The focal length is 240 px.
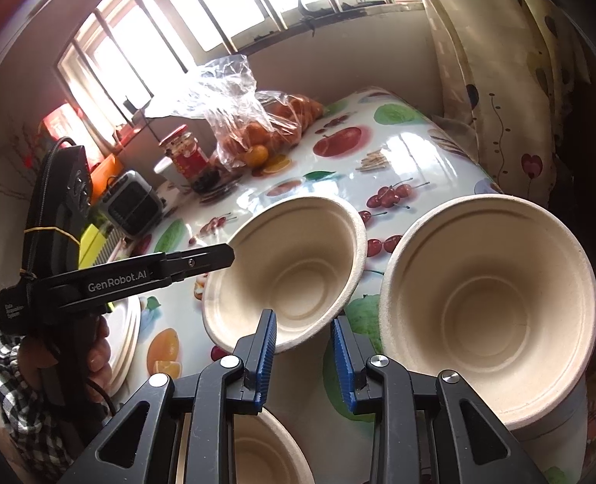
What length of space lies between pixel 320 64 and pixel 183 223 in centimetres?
47.3

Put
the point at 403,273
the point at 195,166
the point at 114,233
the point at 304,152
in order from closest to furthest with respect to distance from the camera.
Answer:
the point at 403,273 < the point at 304,152 < the point at 195,166 < the point at 114,233

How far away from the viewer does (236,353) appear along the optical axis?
8.5 cm

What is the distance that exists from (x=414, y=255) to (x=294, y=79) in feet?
1.795

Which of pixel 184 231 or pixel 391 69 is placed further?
pixel 391 69

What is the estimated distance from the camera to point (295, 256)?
0.663ft

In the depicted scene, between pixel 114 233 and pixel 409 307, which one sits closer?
pixel 409 307

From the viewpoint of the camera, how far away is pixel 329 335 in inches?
6.41

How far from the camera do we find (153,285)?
9.9cm

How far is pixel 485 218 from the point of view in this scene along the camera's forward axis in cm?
11.3

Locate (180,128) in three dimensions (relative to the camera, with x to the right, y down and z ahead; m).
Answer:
(-0.220, -0.216, 0.370)

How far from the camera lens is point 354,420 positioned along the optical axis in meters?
0.115

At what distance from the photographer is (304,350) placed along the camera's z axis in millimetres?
163

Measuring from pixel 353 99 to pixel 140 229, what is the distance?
1.784ft

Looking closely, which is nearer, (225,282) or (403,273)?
(403,273)

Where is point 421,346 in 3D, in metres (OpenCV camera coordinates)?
(0.069, 0.057, 0.109)

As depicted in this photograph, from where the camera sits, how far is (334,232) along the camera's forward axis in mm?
172

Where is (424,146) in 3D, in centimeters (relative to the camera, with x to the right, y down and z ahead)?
(15.1, -11.6, 24.0)

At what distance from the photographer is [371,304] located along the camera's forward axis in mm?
164

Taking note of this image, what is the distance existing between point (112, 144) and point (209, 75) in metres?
0.574

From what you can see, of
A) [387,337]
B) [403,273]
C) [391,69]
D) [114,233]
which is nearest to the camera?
[387,337]

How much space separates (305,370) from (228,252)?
0.336 feet

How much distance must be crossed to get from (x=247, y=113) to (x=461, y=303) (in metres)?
0.418
